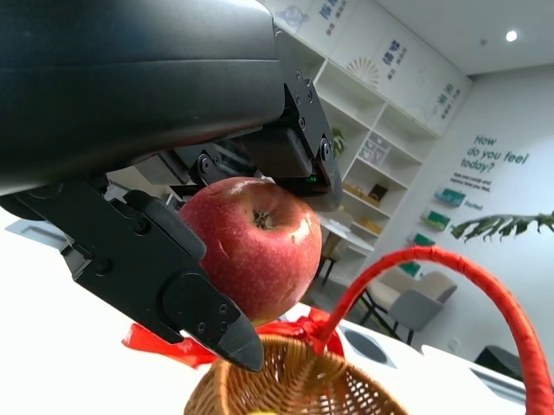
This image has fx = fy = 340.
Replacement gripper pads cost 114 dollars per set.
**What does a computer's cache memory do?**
Cache memory keeps frequently used data close to the processor so it can be reached faster.

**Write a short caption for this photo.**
Robot gripper holding fruit indoors

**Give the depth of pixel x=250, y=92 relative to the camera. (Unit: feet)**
0.3 feet.

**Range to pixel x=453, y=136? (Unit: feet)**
12.3 feet.

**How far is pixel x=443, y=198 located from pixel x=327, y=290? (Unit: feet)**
5.0 feet.

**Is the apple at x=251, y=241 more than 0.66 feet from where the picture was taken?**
No.

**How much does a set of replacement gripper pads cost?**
A set of replacement gripper pads costs 114 dollars.

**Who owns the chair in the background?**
Can't tell from the photo

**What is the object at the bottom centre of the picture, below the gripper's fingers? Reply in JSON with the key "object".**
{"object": "wicker basket"}

